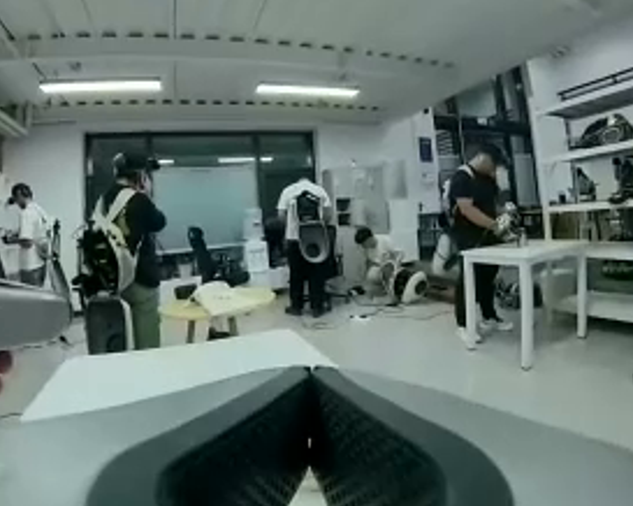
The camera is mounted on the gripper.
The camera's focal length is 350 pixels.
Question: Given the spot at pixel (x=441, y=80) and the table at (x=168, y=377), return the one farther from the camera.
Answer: It would be the spot at pixel (x=441, y=80).

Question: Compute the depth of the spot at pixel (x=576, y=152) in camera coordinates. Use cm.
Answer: That's 233.5 cm.

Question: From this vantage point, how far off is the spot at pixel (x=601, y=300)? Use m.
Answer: Its depth is about 2.484 m.

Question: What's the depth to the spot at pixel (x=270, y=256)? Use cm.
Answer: It's 509.3 cm away.

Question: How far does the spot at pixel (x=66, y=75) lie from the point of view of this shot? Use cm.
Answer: It's 316.0 cm away.

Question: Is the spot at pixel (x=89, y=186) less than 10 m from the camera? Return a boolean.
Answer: True

